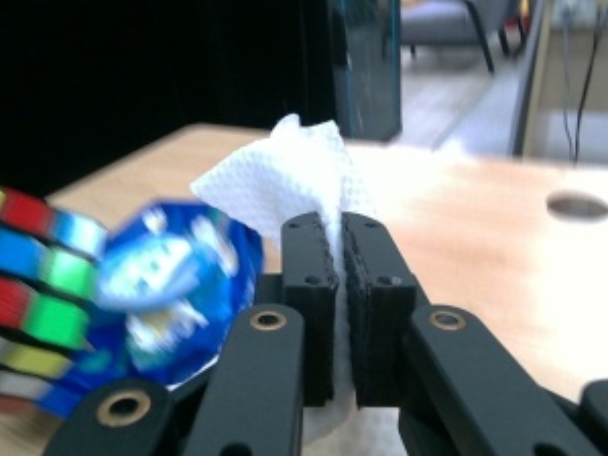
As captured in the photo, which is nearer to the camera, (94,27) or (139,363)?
(139,363)

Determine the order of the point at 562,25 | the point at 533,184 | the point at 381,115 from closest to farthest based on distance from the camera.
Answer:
the point at 533,184, the point at 562,25, the point at 381,115

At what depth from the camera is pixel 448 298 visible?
0.313 m

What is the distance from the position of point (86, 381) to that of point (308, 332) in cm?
22.4

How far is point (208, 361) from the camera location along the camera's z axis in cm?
26.3

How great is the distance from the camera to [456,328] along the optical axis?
67mm

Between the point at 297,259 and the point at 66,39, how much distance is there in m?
1.301

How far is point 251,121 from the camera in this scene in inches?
63.00

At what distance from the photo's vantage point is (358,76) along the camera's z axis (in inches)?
67.60

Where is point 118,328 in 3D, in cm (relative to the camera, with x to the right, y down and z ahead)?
(-11.7, 6.4, 27.7)

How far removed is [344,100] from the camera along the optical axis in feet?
5.246

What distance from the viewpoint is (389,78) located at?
1930mm

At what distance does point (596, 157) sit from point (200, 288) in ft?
5.005

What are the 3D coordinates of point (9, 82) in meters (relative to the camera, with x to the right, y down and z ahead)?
(-0.695, -0.343, 1.015)

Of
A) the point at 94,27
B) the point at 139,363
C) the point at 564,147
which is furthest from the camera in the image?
the point at 564,147

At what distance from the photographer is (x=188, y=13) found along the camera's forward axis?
1418 millimetres

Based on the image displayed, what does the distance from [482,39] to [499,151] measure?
1.296 meters

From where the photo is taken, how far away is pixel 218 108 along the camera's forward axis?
1.601m

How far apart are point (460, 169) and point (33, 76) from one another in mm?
1062

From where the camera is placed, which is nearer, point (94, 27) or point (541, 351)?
point (541, 351)

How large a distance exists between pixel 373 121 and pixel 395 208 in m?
1.571

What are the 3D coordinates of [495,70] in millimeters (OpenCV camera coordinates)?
(1300, -1074, 3016)

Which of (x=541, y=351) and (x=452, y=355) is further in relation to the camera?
(x=541, y=351)
